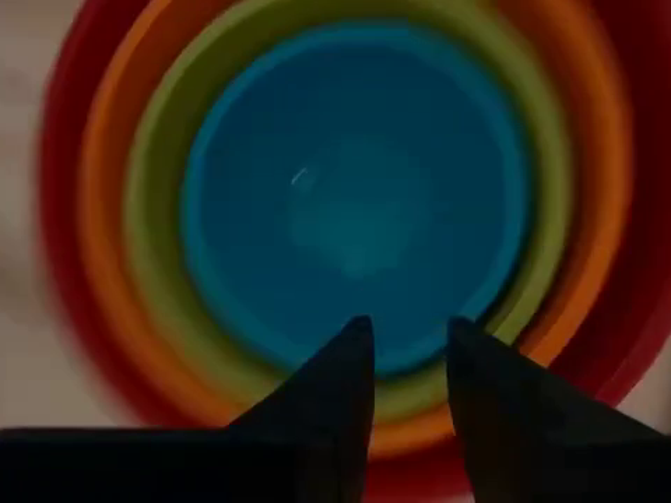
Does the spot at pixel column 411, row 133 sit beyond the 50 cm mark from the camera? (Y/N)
N.
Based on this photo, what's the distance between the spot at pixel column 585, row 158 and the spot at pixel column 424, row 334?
9.3 cm.
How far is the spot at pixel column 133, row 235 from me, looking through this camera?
21.1 cm.
